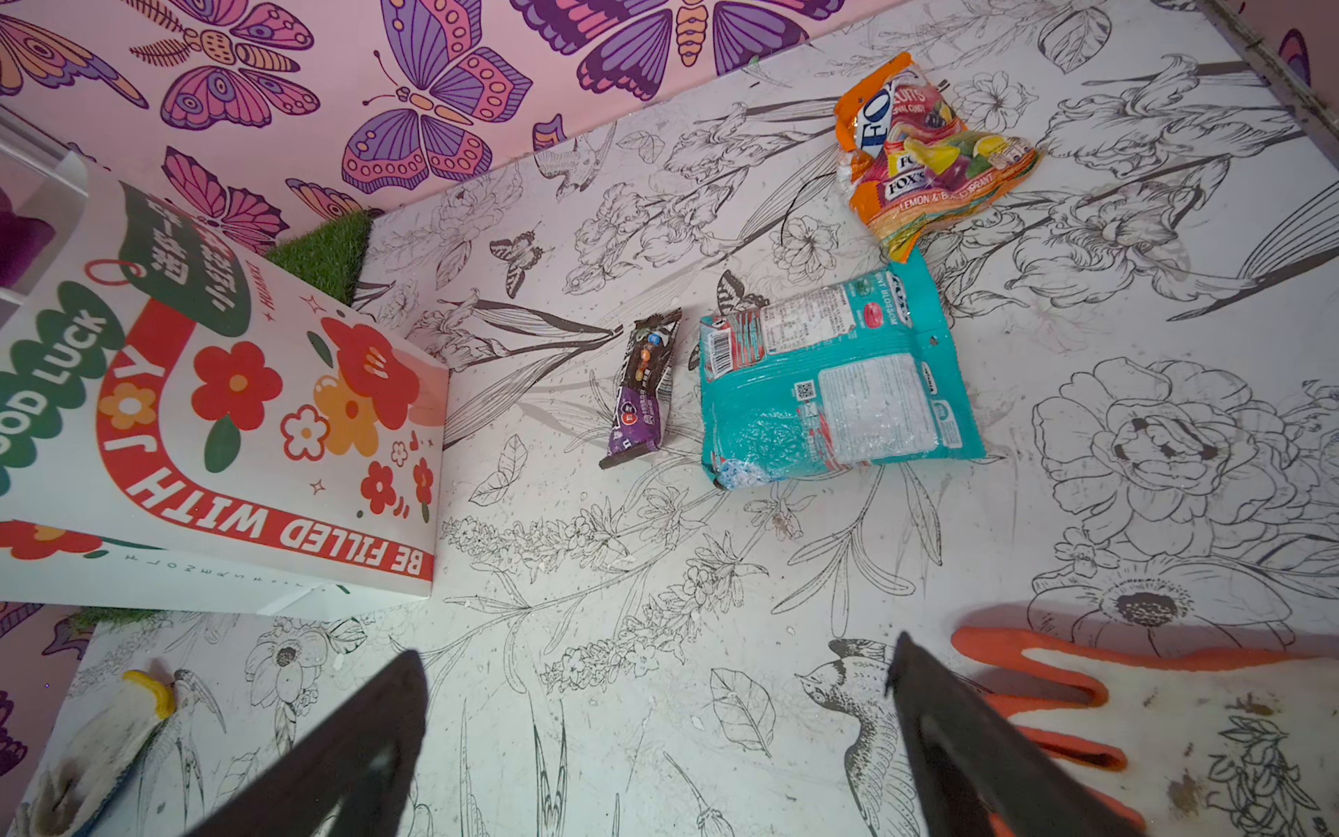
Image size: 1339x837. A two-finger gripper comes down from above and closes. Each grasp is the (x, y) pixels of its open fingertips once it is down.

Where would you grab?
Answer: [[618, 372], [683, 389]]

